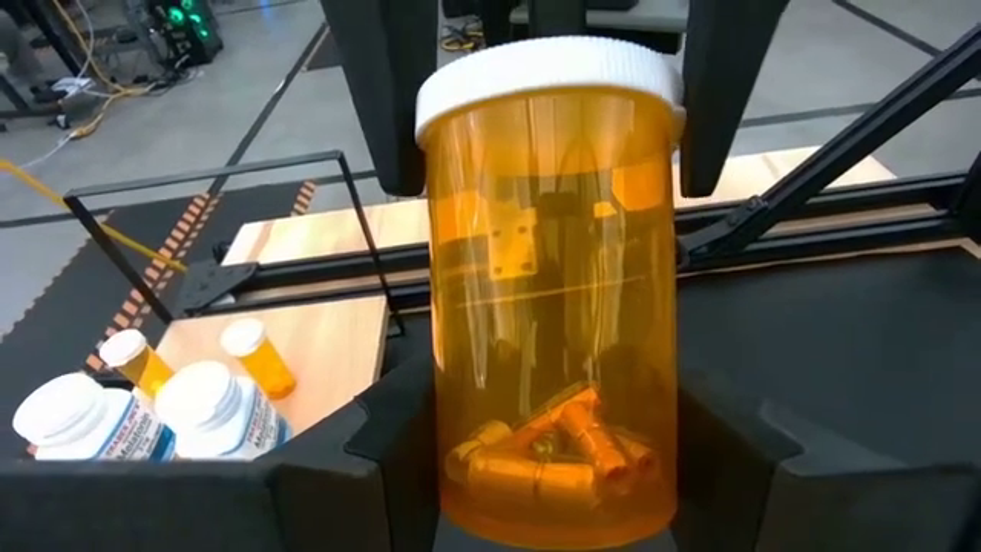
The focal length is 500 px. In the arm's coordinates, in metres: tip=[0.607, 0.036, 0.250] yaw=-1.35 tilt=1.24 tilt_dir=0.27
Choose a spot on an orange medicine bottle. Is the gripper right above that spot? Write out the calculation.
Orange medicine bottle: pixel (552, 308)
Where the gripper would land: (540, 367)
Offset right in the picture ≈ 0.004 m
Offset up in the picture ≈ -0.023 m (measured parallel to the ground, though from here the point appears above the landing spot)
Picture right, in the arm's axes = (cos(yaw), sin(yaw)) = (cos(-1.35), sin(-1.35)) = (0.219, -0.976)
Picture up, in the arm's axes = (-sin(yaw), cos(yaw)) = (0.976, 0.219)
Move = offset right × picture right + offset up × picture up = 0.004 × (0.219, -0.976) + (-0.023) × (0.976, 0.219) = (-0.022, -0.009) m
Target = tip + move = (0.607, 0.036) + (-0.022, -0.009) = (0.585, 0.027) m
Distance to move = √((-0.022)² + (-0.009)²) = 0.024 m
Lined up (within 0.02 m)? 0.024 ≥ 0.02, so no
